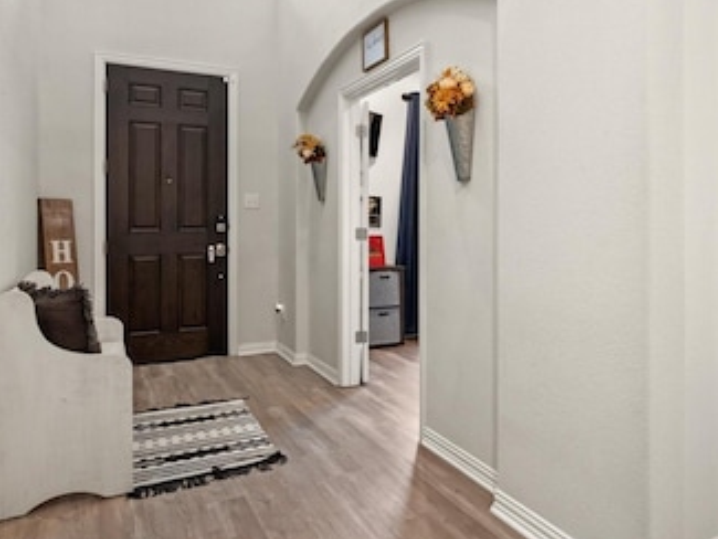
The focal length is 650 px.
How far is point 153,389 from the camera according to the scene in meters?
4.86

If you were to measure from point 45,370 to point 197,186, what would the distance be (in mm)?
3013

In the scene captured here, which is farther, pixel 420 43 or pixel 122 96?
pixel 122 96

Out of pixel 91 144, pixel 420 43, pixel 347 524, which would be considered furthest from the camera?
pixel 91 144

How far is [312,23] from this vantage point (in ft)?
16.4

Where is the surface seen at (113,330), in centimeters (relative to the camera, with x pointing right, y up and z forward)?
(-141, -35, 433)

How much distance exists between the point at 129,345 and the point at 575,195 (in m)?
4.43

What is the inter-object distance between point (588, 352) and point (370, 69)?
103 inches

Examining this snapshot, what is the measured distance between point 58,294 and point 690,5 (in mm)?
2883

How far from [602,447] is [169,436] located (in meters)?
2.53

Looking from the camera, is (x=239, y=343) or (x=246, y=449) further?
(x=239, y=343)

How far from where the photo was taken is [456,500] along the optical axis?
2.75 m

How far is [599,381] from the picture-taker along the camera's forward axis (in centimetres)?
200

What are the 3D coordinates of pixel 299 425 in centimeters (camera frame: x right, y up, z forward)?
(-29, -87, 387)

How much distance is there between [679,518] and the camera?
1861 millimetres

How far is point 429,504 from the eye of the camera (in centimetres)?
273

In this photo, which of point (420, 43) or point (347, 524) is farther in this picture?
point (420, 43)

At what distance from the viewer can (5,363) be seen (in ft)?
9.55

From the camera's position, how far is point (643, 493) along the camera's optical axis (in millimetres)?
1829

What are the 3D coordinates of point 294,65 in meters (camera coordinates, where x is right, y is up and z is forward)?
(-0.48, 1.67, 5.41)

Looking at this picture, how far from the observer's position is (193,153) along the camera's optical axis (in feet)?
18.9

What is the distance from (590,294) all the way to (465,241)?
1103 millimetres

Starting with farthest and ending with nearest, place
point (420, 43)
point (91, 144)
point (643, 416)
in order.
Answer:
point (91, 144) > point (420, 43) > point (643, 416)
